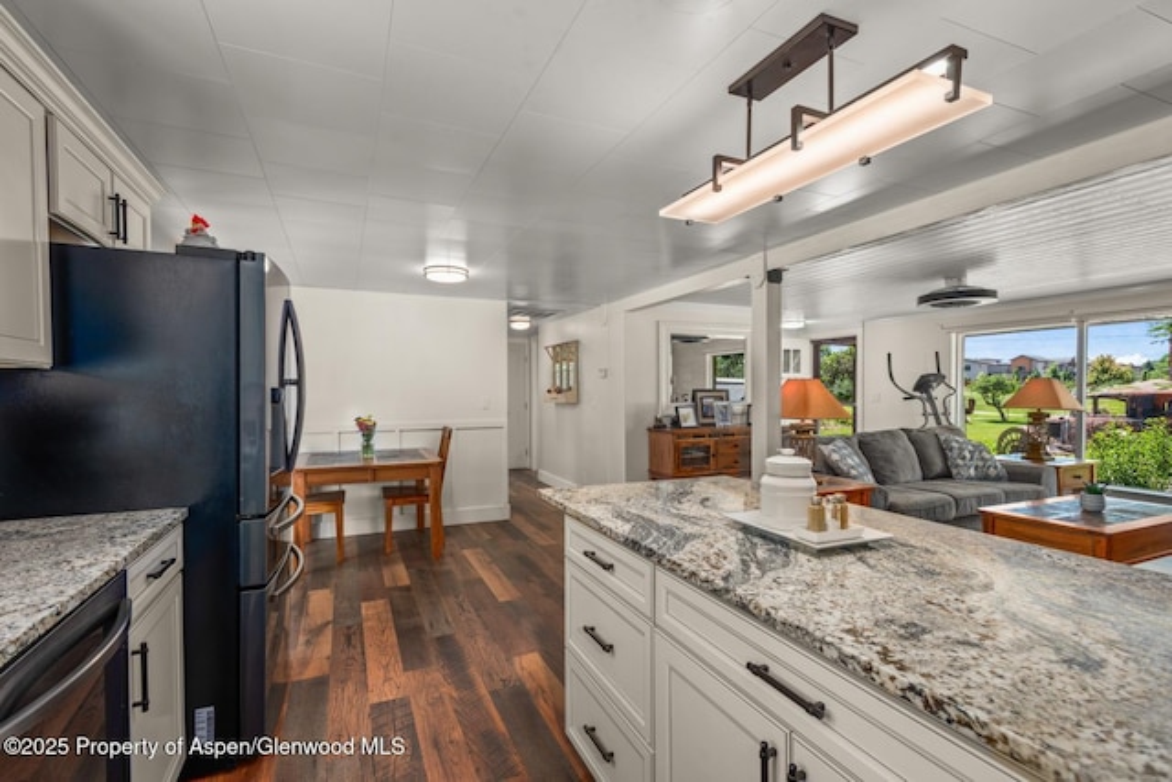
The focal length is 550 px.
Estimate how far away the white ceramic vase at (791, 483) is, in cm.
159.6
